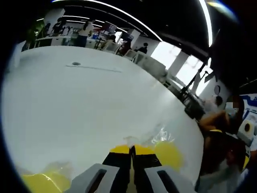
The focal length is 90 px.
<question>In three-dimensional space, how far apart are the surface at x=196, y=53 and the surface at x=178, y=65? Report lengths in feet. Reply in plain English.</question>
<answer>A straight line from the surface at x=196, y=53 to the surface at x=178, y=65 would be 4.3 ft long.</answer>
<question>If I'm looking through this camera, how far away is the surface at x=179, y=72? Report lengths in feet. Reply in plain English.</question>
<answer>The surface at x=179, y=72 is at a depth of 12.4 ft.</answer>
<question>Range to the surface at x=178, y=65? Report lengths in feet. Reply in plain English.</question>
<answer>Relative to the camera, the surface at x=178, y=65 sits at a depth of 12.3 ft.</answer>
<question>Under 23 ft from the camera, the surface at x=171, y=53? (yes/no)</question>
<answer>Yes.</answer>
